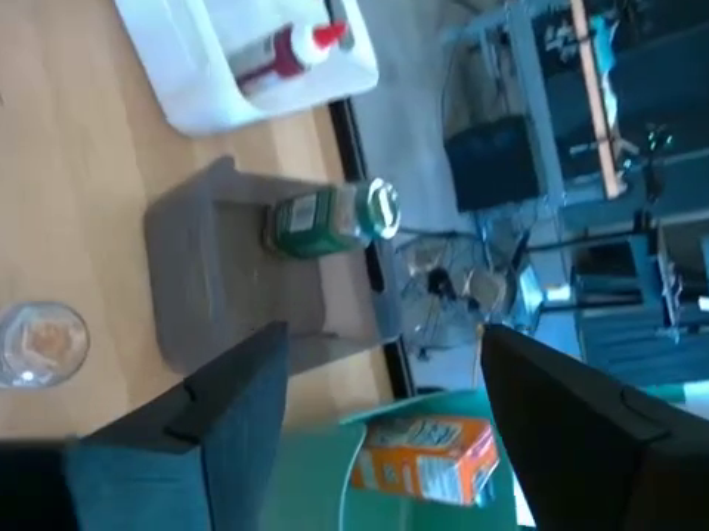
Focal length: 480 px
Seen from my wrist camera, is the green tub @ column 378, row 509 above or below my line, and how far?
I'd say 34.6 centimetres down.
What's the remaining forward stroke to the green tub?
I'd say 26.7 centimetres.
what's the forward distance to the orange carton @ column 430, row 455 from the fingertips along the gripper's axis
About 21.9 centimetres.
Left or right of the claw is the orange carton?
Right, I think.
In the gripper's camera frame: up or down to point at the orange carton?
Move down in the image.
